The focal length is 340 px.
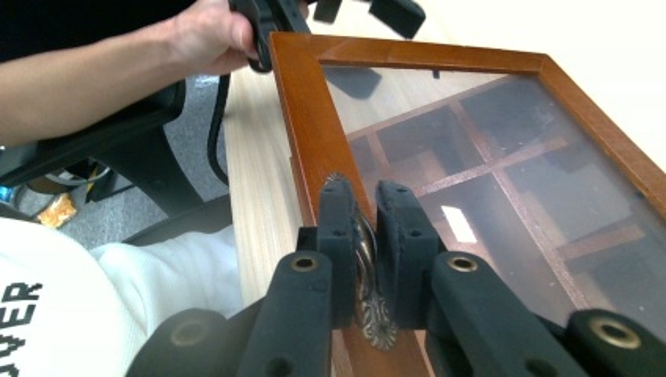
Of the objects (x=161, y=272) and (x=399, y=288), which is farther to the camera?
(x=161, y=272)

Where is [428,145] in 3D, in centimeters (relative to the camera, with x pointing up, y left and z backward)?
(2.4, -5.4, -19.5)

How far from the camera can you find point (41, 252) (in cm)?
31.2

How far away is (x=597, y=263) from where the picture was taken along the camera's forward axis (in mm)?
175

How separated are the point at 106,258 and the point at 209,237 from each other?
106 millimetres

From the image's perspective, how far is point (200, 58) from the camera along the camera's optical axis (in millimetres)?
283

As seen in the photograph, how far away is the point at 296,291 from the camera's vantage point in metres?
0.063

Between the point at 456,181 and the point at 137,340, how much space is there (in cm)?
28.6

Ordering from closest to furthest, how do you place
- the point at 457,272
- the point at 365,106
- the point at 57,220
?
1. the point at 457,272
2. the point at 365,106
3. the point at 57,220

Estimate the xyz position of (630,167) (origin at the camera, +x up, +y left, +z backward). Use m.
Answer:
(0.013, -0.184, -0.209)

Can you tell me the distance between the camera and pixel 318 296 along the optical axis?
0.062m

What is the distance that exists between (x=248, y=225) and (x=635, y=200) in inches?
10.92

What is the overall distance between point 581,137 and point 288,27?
210 millimetres

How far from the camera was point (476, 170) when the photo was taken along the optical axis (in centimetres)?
19.4

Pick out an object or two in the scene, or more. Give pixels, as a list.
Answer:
- ornate metal handle (362,259)

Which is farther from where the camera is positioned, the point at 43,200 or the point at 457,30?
the point at 43,200

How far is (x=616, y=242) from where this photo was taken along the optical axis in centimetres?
18.3

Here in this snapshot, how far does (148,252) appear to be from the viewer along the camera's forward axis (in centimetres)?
39.1
